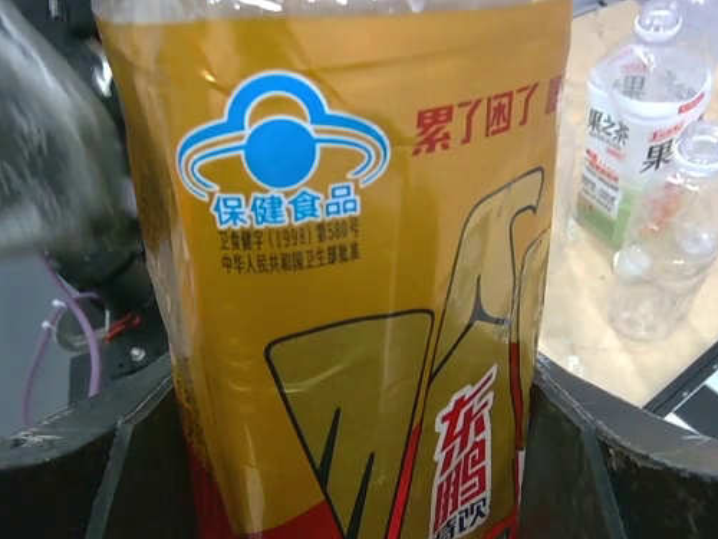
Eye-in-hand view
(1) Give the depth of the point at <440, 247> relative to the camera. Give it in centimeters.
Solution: 7 cm
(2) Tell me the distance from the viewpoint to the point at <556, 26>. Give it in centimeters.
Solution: 7 cm
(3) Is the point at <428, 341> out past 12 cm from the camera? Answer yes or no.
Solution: no
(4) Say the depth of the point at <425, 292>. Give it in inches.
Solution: 3 in
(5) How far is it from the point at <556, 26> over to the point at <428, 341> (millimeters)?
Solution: 43 mm
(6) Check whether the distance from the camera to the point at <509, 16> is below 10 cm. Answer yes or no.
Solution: yes
